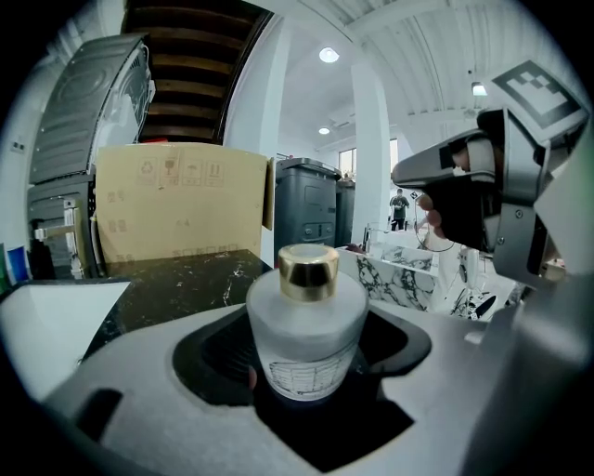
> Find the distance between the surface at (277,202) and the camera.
Depth: 909 mm.
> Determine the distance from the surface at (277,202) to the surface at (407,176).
~854 mm
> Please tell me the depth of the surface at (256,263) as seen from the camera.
Roughly 317 mm from the viewpoint.
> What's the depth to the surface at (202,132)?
It's 1279 mm away.
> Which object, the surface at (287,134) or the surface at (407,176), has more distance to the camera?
My answer is the surface at (287,134).
